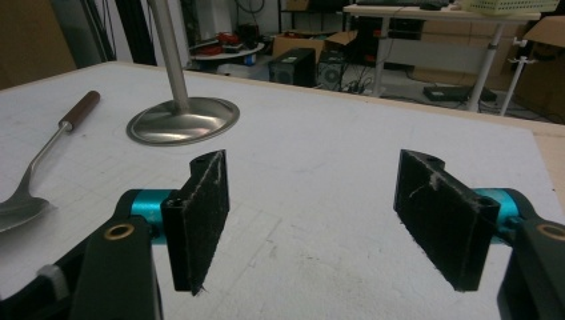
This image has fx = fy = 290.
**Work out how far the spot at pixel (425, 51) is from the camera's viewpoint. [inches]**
I'd say 67.4 in.

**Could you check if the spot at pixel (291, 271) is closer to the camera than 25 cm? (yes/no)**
yes

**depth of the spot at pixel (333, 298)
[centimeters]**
17.4 cm, roughly.

